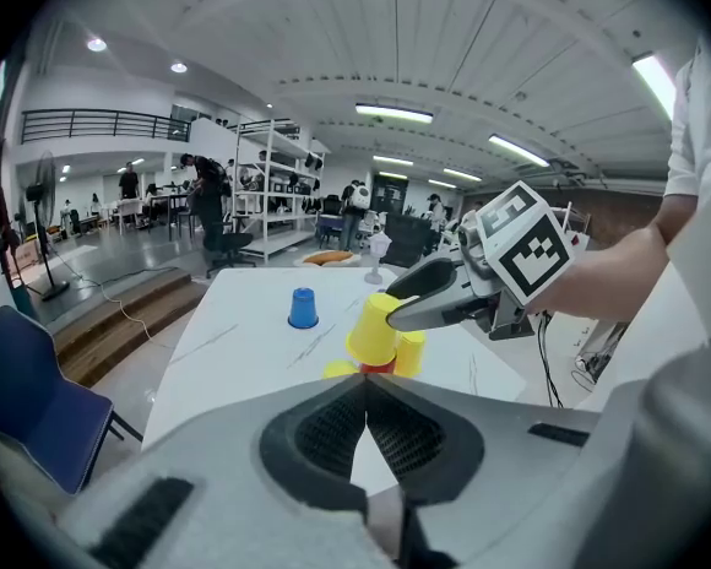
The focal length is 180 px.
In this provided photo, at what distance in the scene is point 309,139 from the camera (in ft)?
11.999

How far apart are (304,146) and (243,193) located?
2347mm

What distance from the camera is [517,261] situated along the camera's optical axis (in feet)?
0.372

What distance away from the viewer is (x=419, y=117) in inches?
85.40

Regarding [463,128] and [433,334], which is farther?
[463,128]

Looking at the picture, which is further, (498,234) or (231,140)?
(231,140)

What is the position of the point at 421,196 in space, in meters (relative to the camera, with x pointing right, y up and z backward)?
(1.990, 2.692, -5.151)

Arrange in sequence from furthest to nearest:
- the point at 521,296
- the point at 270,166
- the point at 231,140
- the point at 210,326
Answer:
the point at 231,140
the point at 270,166
the point at 210,326
the point at 521,296

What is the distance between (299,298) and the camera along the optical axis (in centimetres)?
38.5

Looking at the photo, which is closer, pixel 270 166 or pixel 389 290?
pixel 389 290

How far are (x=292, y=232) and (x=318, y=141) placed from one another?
10.092 ft

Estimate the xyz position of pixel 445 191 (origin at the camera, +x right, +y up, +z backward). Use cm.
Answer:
(275.3, 286.1, -498.2)

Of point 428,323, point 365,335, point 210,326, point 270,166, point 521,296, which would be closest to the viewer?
point 521,296

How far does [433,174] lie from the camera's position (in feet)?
15.973

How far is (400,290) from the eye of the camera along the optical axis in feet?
0.805

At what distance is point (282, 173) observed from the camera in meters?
2.964

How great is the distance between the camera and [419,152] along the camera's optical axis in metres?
4.570

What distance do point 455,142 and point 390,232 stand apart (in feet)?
11.922

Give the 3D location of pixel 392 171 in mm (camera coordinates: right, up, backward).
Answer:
(1117, 3466, -5051)

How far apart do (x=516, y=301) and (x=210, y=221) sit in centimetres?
263.1

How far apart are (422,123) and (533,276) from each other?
450.2 cm

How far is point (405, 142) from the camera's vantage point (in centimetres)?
413.0

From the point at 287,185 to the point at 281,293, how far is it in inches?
121.64
